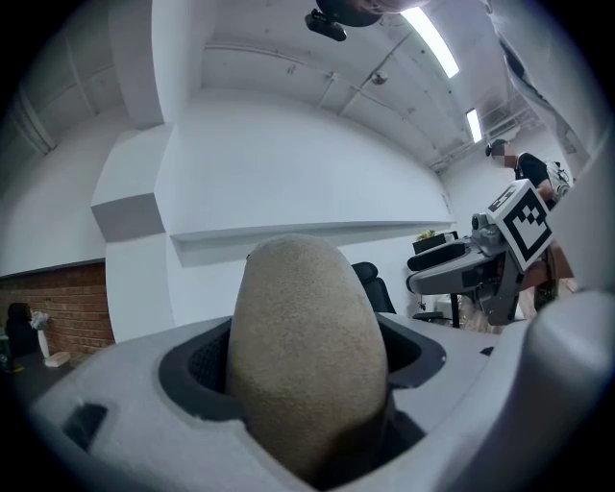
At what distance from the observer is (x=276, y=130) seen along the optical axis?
1.061 metres

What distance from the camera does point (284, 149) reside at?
1030 mm

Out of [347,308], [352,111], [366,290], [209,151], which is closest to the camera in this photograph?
[347,308]

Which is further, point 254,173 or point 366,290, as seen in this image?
point 366,290

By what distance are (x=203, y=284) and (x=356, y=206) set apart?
1.244 metres

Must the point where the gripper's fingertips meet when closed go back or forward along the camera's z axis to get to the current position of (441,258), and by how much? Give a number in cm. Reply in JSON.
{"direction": "forward", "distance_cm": 7.1}

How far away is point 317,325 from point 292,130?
154.5cm

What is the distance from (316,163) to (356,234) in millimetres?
720

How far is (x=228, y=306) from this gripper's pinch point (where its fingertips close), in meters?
0.846

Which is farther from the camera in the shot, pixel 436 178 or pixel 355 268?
pixel 436 178

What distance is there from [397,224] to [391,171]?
794 millimetres

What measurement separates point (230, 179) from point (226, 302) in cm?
73.3

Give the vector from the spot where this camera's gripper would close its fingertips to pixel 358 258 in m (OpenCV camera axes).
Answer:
(0.440, 0.074, 1.139)

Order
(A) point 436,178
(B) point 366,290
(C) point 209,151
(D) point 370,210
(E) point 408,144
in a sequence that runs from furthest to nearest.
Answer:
(A) point 436,178 > (E) point 408,144 > (D) point 370,210 > (B) point 366,290 > (C) point 209,151

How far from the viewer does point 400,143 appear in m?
2.426

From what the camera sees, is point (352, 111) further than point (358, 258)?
Yes

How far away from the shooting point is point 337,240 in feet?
3.923

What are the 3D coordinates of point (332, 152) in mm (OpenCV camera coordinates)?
(240, -901, 1282)

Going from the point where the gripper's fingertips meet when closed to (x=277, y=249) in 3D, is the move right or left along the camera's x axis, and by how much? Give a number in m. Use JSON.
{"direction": "left", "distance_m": 0.030}

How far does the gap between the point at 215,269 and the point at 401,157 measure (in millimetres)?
3221

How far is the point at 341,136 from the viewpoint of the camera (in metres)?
1.466

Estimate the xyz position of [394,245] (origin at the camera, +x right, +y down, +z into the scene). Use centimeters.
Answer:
(98.9, 2.1, 153.2)

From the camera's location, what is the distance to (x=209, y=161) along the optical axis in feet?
2.451

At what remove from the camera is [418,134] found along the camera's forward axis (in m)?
2.153

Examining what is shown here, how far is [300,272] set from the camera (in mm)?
86

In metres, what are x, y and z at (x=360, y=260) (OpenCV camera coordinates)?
(0.466, 0.153, 1.248)

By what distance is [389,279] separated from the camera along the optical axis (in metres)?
1.349
